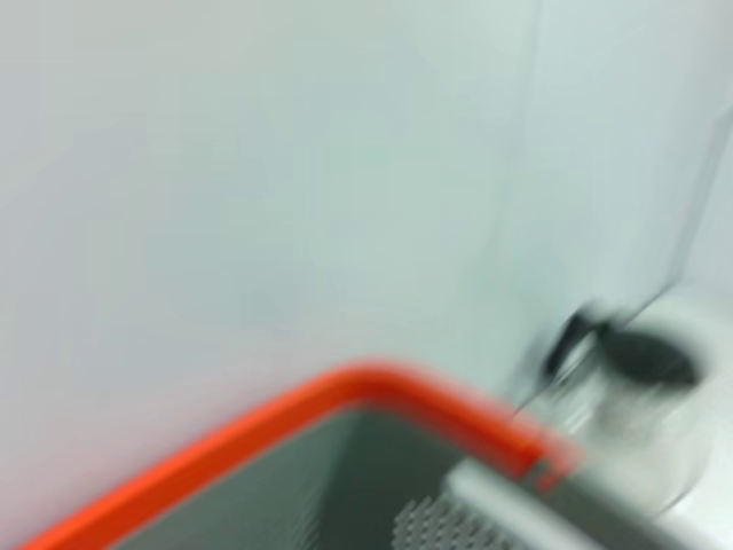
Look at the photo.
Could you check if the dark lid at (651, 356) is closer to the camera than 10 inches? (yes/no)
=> No.
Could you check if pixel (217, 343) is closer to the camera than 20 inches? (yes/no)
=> Yes.
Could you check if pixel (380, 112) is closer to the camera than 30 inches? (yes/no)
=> Yes.
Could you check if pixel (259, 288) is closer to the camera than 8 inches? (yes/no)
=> No.
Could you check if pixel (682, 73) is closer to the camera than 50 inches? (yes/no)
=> Yes.
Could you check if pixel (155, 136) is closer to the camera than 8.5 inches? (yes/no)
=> No.
